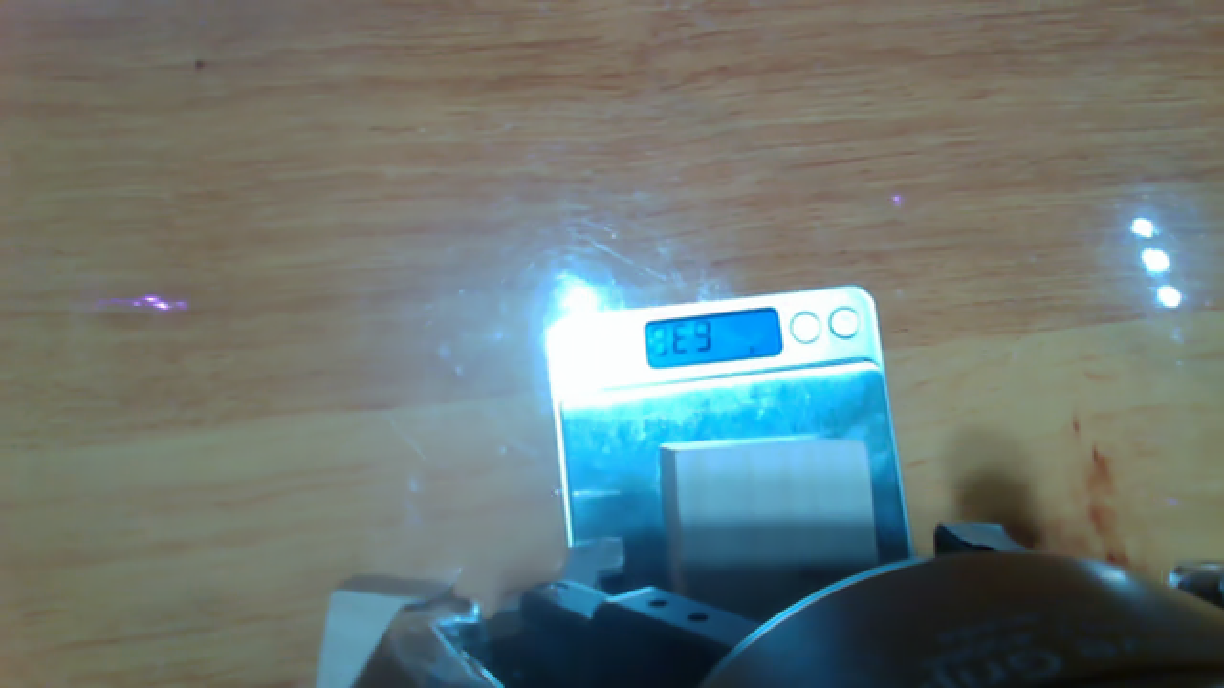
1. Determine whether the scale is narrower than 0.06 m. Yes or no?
no
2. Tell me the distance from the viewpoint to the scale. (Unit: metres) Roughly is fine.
0.22
